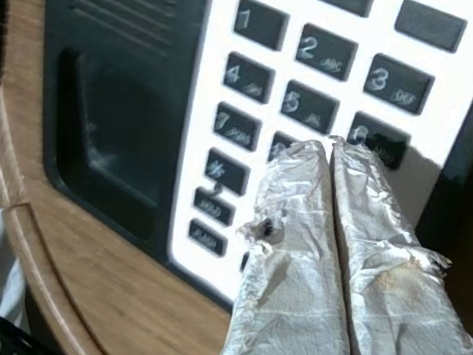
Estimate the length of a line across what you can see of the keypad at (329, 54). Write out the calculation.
Real size ≈ 1.4 cm
Endpoints: (298, 41), (351, 63)
Size in the image = √((351 - 298)² + (63 - 41)²) = 57 px
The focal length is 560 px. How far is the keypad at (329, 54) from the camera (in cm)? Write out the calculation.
Depth = focal length · real size / size in the image = 560 · 1.4 / 57 = 13.8 cm
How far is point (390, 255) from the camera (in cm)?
8.9
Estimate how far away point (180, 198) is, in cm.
17.5
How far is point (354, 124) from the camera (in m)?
0.134
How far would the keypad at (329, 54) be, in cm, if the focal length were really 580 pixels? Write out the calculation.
Depth = focal length · real size / size in the image = 580 · 1.4 / 57 = 14.2 cm
